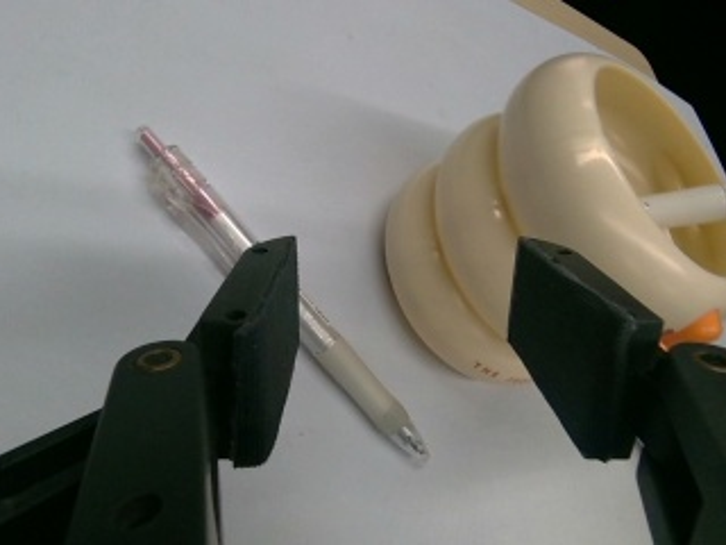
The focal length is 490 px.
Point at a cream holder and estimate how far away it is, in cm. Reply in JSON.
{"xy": [550, 169], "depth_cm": 13.5}
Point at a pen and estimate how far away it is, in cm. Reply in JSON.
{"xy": [193, 198], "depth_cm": 16.1}
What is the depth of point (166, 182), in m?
0.159
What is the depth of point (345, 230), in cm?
20.0
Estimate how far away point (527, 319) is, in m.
0.101
